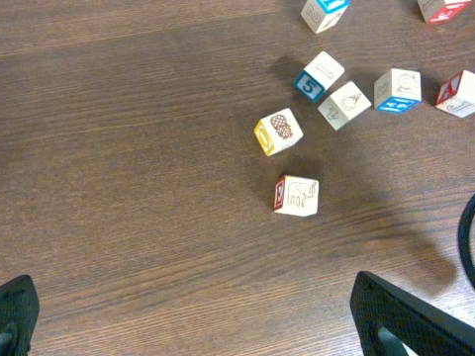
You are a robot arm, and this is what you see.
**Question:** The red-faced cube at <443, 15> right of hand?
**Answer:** Yes

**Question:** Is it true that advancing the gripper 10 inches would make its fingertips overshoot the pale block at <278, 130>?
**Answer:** Yes

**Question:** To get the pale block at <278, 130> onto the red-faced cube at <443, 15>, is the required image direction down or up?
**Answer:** up

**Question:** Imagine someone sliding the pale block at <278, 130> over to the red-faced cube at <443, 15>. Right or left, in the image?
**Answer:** right

